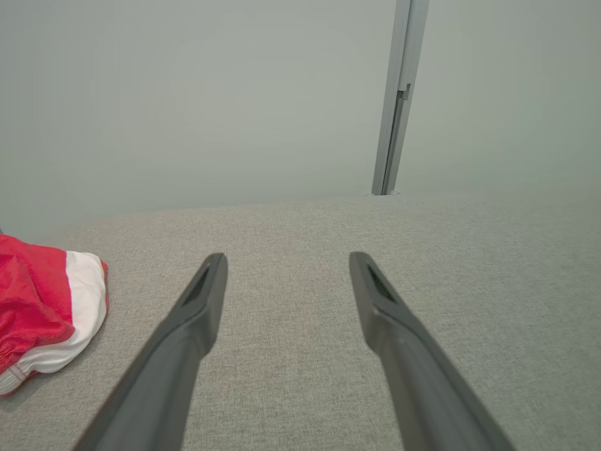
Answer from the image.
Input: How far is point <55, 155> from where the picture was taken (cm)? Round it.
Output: 66 cm
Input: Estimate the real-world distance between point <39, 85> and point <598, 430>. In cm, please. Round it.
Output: 91 cm
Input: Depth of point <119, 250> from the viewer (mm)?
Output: 364 mm
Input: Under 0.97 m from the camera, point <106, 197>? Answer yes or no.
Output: Yes
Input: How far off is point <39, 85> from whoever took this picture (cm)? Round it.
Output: 59 cm
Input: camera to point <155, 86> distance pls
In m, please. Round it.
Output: 0.63 m
